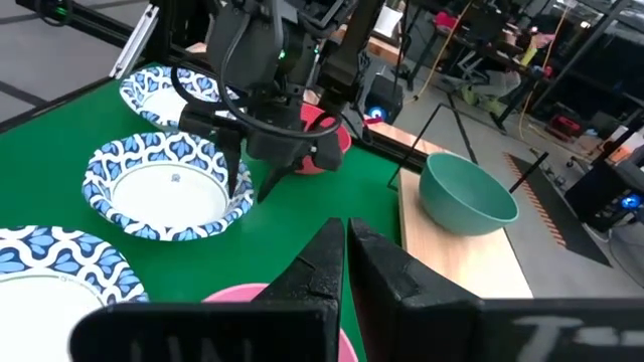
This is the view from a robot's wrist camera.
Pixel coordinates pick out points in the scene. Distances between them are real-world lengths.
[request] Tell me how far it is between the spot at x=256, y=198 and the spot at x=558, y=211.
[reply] 324.3 cm
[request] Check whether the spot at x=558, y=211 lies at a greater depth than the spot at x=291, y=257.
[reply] yes
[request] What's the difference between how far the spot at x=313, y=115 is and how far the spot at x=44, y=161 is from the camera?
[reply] 21.7 cm
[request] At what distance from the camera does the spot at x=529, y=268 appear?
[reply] 201.5 cm
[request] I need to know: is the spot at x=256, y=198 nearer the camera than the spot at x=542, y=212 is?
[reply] yes
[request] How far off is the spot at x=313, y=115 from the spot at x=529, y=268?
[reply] 203.8 cm
